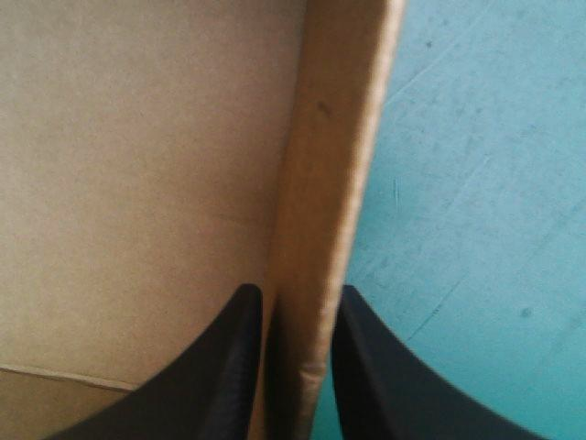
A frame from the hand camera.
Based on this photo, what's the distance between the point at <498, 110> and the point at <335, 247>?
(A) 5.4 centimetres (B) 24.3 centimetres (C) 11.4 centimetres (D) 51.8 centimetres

(C)

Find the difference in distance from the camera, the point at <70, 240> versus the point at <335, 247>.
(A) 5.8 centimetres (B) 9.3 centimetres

(B)

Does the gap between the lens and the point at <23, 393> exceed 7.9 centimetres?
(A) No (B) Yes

(B)

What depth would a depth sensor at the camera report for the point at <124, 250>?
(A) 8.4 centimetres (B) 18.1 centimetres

(B)

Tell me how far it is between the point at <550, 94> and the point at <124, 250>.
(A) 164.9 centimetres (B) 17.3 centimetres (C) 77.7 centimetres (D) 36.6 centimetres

(B)

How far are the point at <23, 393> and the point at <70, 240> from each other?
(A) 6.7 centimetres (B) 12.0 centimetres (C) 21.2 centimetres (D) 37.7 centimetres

(A)

